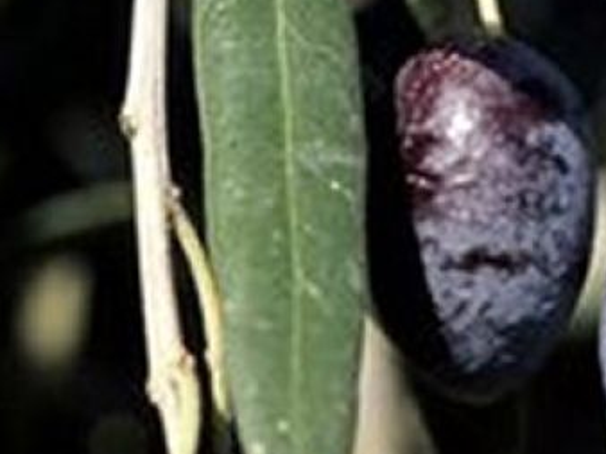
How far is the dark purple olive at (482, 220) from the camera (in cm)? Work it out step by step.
Edge pixels: (480, 36), (480, 403)
Actual size ≈ 2.2 cm
Size in pixels = 403 − 36 = 367 px
Focal length ≈ 5430 px
Depth = focal length × actual size ÷ size in pixels = 5430 × 2.2 ÷ 367 = 32.6 cm
